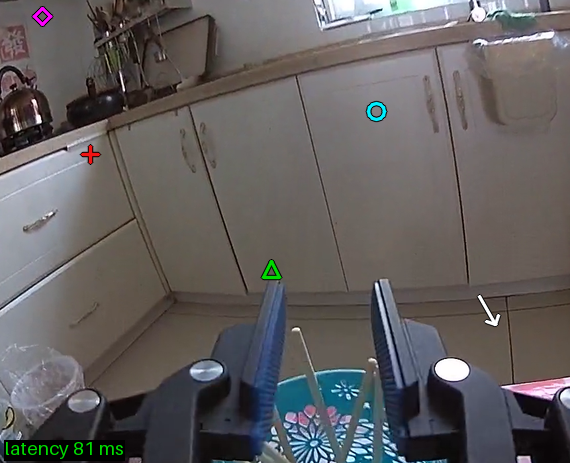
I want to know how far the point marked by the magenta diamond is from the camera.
approx. 5.0 feet
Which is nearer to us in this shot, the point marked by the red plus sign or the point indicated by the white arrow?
the point indicated by the white arrow
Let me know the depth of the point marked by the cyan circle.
approx. 3.2 feet
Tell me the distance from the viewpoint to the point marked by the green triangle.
approx. 4.4 feet
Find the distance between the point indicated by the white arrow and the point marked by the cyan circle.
approx. 2.2 feet
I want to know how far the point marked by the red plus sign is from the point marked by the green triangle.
approx. 2.4 feet
